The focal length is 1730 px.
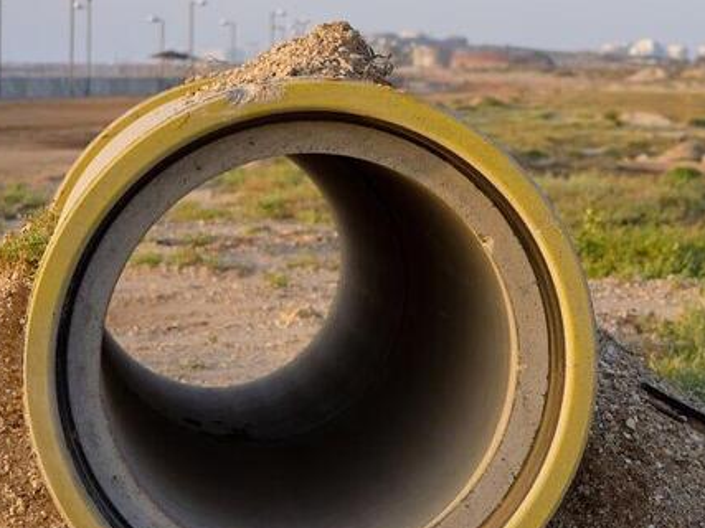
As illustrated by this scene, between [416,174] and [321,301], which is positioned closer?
[416,174]

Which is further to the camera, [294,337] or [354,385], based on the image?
[294,337]

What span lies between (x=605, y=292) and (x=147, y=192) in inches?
365

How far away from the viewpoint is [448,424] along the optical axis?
325 inches

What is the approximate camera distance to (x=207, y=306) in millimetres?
14959

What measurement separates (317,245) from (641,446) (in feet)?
38.3

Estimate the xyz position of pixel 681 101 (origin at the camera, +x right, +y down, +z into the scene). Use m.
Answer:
(15.11, -7.52, 78.80)

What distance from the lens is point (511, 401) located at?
23.8ft

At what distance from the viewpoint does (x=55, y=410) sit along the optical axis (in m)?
6.87

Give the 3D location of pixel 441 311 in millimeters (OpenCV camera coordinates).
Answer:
(471, 249, 9146)

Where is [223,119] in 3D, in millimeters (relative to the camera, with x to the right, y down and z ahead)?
(-502, -568, 6916)

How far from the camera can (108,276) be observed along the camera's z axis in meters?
7.06

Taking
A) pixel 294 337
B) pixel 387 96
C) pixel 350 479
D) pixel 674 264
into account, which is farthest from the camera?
pixel 674 264

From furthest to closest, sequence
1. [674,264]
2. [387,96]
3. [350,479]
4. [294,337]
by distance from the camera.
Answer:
[674,264] → [294,337] → [350,479] → [387,96]

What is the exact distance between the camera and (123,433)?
8415 mm

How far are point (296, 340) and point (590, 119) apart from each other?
44.7 m

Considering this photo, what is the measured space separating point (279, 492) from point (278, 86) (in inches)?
103

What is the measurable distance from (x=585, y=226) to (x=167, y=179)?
11.7 m

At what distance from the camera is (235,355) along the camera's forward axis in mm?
12487

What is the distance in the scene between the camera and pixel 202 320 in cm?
1418

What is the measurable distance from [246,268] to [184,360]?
5.05 meters

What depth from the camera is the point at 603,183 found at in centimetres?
2570

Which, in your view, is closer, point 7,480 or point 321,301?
point 7,480
